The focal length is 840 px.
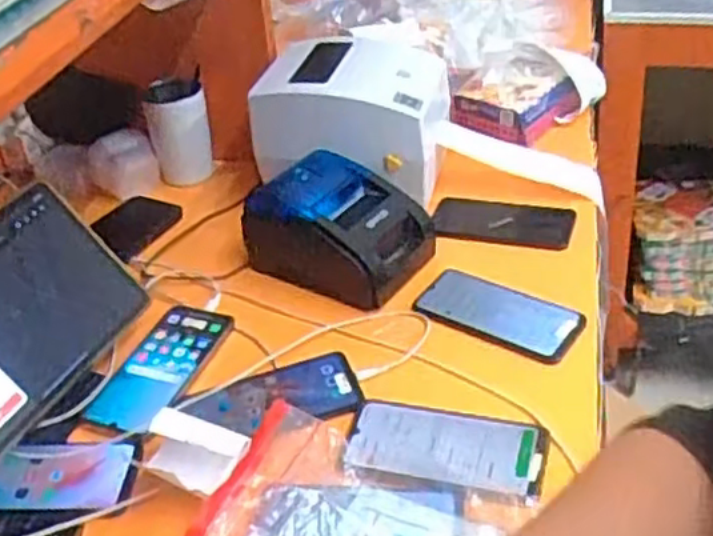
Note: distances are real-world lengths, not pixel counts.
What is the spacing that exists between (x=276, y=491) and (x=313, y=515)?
0.034 metres

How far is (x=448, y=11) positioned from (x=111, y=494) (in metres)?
0.887

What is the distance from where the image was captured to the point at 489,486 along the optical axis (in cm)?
68.9

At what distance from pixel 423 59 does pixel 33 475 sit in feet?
2.286

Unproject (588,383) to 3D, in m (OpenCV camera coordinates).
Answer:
(0.324, 0.160, 1.178)

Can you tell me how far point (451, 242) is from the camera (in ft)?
3.094

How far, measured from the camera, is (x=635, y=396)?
69.36 inches

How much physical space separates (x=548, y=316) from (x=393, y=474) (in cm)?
24.6

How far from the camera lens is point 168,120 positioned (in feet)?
3.560

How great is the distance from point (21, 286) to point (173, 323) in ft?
0.534

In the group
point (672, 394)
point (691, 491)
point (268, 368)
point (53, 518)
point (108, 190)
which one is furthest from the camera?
point (672, 394)

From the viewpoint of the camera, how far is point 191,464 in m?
0.695

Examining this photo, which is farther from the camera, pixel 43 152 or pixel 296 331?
pixel 43 152

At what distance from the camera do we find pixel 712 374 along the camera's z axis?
1.781 metres

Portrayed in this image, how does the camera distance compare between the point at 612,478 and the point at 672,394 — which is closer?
the point at 612,478

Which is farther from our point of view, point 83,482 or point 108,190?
point 108,190

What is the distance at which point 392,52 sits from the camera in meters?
1.092

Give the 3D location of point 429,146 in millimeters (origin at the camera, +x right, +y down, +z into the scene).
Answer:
(88, -147, 1005)

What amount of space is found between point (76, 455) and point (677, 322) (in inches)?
55.79

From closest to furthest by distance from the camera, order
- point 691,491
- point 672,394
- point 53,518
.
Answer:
point 691,491, point 53,518, point 672,394

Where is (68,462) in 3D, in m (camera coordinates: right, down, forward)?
(-0.252, 0.169, 0.750)

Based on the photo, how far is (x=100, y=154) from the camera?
1.098m

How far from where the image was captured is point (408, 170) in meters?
1.011
